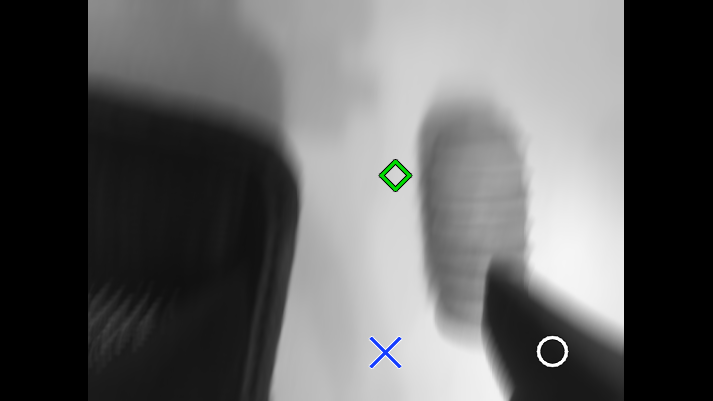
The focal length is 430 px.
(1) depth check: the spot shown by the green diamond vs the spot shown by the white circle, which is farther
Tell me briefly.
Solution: That would be the spot shown by the green diamond.
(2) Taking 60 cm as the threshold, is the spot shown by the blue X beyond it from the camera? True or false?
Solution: False.
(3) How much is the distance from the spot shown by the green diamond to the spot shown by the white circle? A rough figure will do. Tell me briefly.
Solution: Roughly 22 cm.
